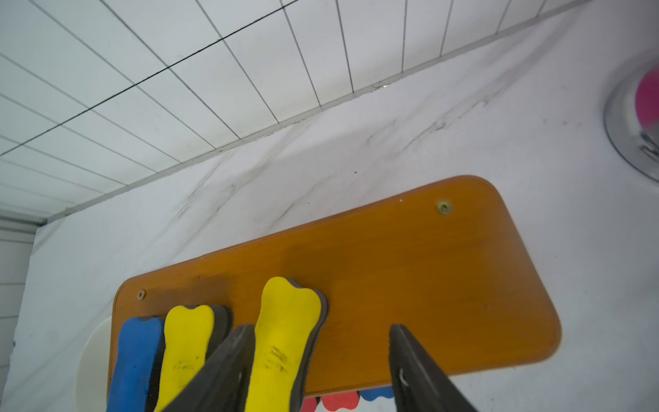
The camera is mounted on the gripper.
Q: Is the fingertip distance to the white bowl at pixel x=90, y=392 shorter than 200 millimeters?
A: no
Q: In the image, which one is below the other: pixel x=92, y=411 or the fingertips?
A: pixel x=92, y=411
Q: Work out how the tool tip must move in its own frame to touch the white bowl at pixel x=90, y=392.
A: left 292 millimeters; down 238 millimeters; forward 97 millimeters
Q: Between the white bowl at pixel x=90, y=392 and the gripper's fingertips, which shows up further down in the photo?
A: the white bowl at pixel x=90, y=392
